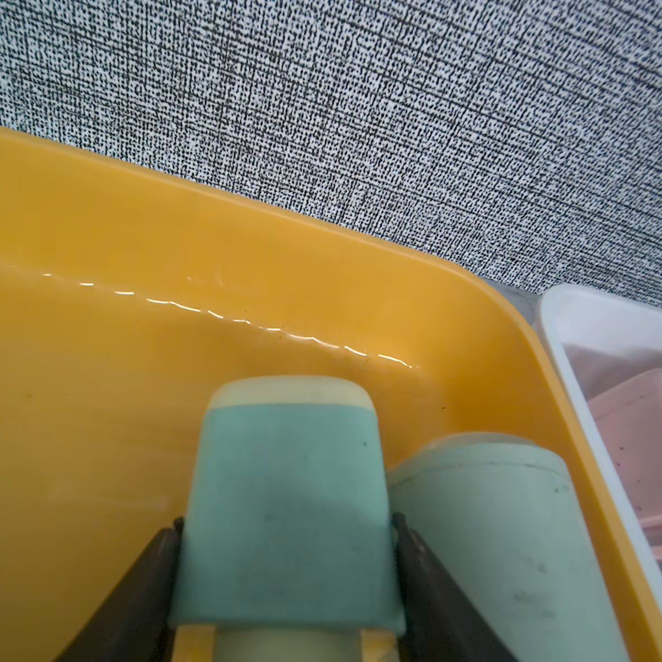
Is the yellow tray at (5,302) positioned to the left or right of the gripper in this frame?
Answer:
Left
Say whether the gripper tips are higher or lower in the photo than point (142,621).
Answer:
Higher
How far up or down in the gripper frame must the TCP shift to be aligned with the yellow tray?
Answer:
Up 0.018m
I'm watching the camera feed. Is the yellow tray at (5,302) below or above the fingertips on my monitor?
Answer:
Above
